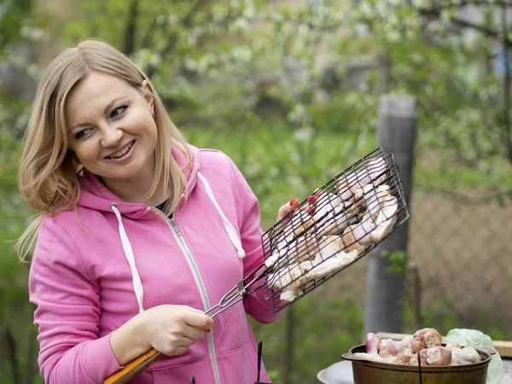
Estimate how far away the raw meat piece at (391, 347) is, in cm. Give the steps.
Endpoints: (378, 347), (404, 347)
True size ≈ 3.8 cm
Apparent size = 404 - 378 = 26 px
Focal length ≈ 1580 px
Distance from the camera = focal length × true size / apparent size = 1580 × 3.8 / 26 = 230.9 cm
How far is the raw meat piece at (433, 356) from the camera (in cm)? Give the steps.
Endpoints: (420, 356), (451, 355)
True size ≈ 4.3 cm
Apparent size = √((451 - 420)² + (356 - 355)²) = 31 px
Distance from the camera = focal length × true size / apparent size = 1580 × 4.3 / 31 = 219.2 cm
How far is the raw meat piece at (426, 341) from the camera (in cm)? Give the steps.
Endpoints: (410, 343), (441, 335)
True size ≈ 4.5 cm
Apparent size = √((441 - 410)² + (343 - 335)²) = 32 px
Distance from the camera = focal length × true size / apparent size = 1580 × 4.5 / 32 = 222.2 cm
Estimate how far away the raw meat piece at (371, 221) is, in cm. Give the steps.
Endpoints: (389, 187), (345, 245)
True size ≈ 10.0 cm
Apparent size = √((389 - 345)² + (245 - 187)²) = 73 px
Distance from the camera = focal length × true size / apparent size = 1580 × 10.0 / 73 = 216.4 cm
